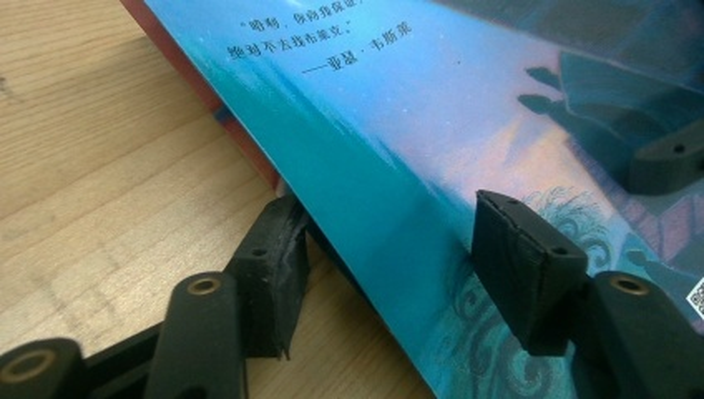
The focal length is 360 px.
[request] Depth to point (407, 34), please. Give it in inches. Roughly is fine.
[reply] 6
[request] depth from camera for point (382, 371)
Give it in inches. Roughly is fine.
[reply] 5
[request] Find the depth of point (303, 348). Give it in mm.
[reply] 117
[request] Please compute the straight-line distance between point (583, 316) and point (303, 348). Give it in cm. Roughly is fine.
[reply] 8
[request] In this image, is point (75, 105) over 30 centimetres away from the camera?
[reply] No.
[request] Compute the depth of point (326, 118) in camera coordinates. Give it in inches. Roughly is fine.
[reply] 5
